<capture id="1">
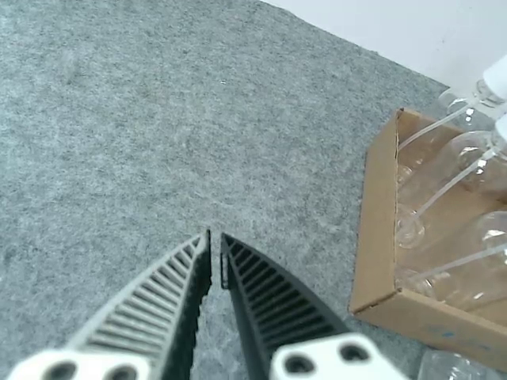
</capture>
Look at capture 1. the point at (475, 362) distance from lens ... 20.2 cm
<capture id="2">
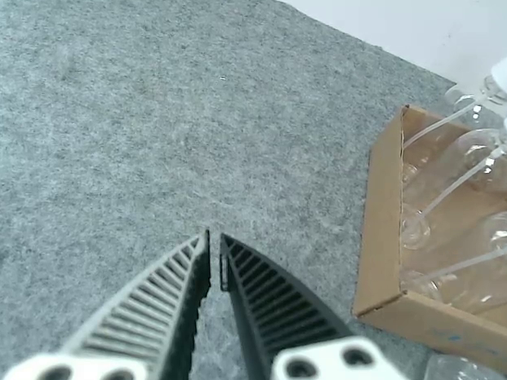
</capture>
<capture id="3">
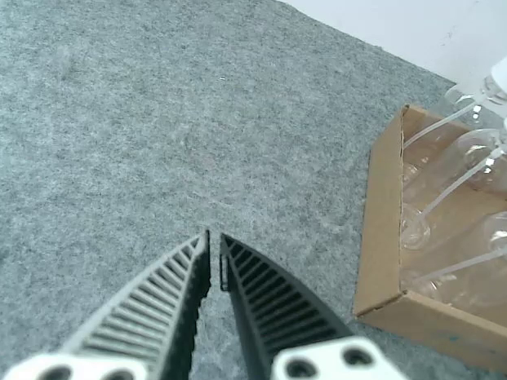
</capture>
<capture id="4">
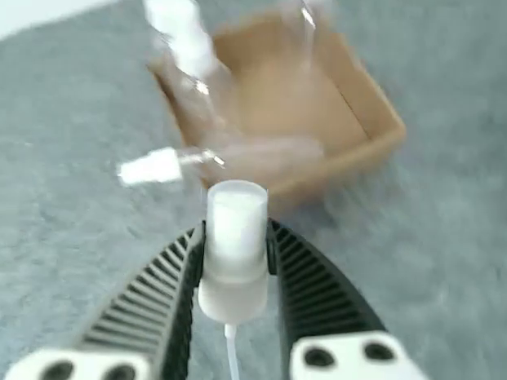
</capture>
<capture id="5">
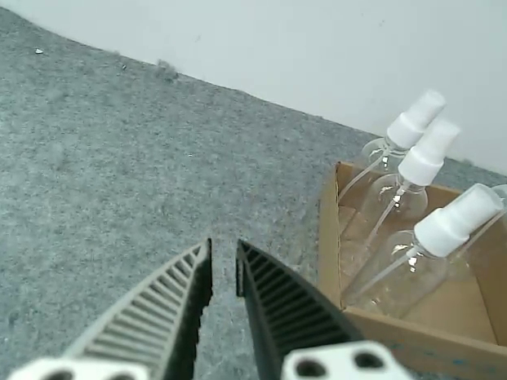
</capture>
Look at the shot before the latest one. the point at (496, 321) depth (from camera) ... 25.9 cm
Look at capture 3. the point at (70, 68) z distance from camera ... 36.0 cm
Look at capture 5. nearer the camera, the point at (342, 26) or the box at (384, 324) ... The box at (384, 324)
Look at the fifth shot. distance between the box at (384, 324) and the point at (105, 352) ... 26.8 cm
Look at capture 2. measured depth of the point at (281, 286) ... 10.6 cm
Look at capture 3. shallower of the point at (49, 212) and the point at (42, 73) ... The point at (49, 212)
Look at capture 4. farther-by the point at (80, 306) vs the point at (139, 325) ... 17.2 cm
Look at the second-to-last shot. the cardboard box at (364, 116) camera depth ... 28.1 cm
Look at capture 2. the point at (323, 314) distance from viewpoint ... 9.5 cm
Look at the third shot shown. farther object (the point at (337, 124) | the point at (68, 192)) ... The point at (337, 124)
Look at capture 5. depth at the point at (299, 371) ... 8.1 cm
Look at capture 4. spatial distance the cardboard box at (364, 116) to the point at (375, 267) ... 11.1 cm
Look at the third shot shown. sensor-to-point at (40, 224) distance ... 29.2 cm
